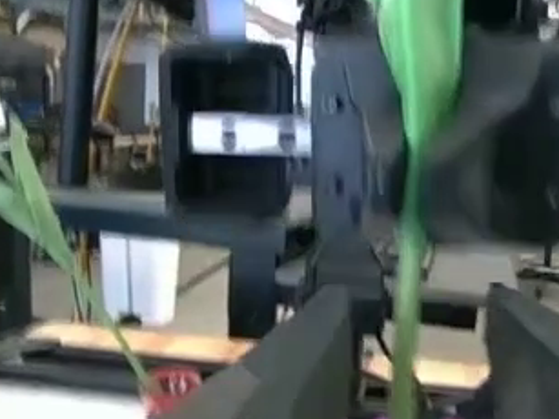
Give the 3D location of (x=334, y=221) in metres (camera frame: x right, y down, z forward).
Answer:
(0.016, 0.003, 0.171)

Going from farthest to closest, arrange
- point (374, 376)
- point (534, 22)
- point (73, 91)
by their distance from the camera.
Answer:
point (73, 91) → point (374, 376) → point (534, 22)

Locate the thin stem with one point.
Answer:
[405,328]

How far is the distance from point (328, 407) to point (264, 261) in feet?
2.632

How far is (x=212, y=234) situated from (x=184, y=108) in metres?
0.708

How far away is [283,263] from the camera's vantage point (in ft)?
2.917

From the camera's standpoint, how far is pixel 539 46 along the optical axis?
5.68 inches

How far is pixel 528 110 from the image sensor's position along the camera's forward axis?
0.133 meters

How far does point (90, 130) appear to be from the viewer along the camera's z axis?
3.457 feet

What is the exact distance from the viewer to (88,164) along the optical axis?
1057 mm

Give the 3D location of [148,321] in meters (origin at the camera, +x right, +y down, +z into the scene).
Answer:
(-0.663, 0.581, 3.192)

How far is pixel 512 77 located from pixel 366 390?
1.636 feet

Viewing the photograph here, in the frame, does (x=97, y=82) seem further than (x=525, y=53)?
Yes

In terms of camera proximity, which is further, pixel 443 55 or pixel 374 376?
pixel 374 376

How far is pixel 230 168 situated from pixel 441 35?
0.105m

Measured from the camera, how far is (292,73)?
20.1 cm

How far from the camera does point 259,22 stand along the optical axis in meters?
0.993

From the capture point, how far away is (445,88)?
123 millimetres
